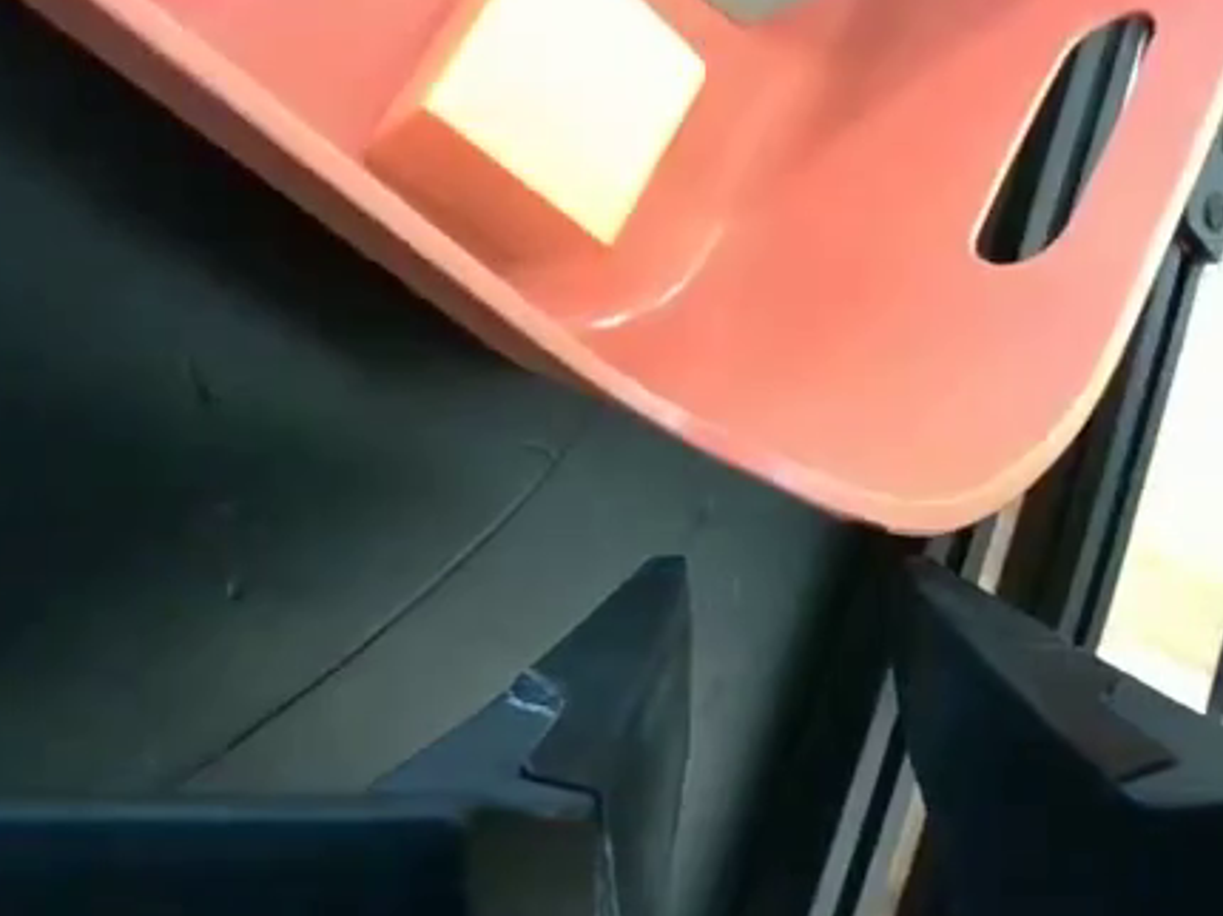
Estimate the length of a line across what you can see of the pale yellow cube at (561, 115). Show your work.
Real span ≈ 3.0 cm
Endpoints: (449, 37), (650, 176)
Apparent span = √((650 - 449)² + (176 - 37)²) = 244 px
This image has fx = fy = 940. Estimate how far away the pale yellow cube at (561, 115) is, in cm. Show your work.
Depth = focal length · real span / apparent span = 940 · 3.0 / 244 = 11.6 cm
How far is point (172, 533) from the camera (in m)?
0.124
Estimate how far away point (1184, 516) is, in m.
0.291
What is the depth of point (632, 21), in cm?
12.5
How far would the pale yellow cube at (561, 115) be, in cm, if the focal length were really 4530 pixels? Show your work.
Depth = focal length · real span / apparent span = 4530 · 3.0 / 244 = 55.7 cm
